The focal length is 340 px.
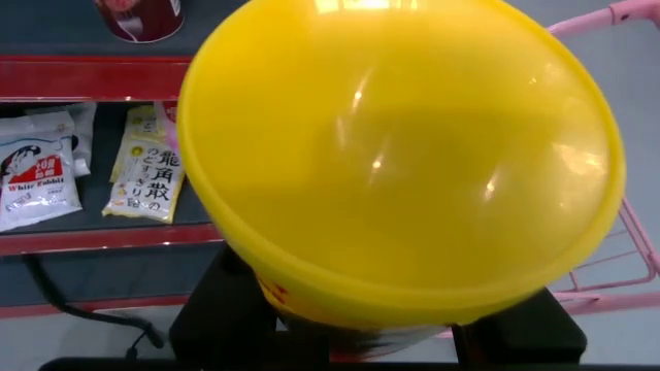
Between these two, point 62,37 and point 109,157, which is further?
point 109,157

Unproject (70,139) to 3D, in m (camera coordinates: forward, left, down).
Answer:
(0.671, 0.518, -0.092)

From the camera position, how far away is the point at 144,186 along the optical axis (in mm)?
663

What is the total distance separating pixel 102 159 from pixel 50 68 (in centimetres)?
47.8

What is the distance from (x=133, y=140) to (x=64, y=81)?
0.439 m

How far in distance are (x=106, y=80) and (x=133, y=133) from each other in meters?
0.465

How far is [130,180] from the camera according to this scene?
0.664m

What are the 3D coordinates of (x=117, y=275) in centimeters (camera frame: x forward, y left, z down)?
(98.8, 62.6, 26.4)

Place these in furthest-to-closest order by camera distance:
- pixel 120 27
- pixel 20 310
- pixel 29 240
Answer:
1. pixel 20 310
2. pixel 29 240
3. pixel 120 27

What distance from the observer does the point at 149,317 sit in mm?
1023

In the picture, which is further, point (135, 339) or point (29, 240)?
point (135, 339)

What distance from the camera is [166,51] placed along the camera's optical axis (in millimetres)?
300

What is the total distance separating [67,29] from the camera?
0.298 metres

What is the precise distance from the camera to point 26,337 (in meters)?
0.971

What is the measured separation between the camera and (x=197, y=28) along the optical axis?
0.315 meters

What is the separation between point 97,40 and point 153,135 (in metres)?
0.457

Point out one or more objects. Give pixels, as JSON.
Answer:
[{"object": "yellow lid", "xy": [402, 144]}]

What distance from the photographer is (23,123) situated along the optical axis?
660 millimetres
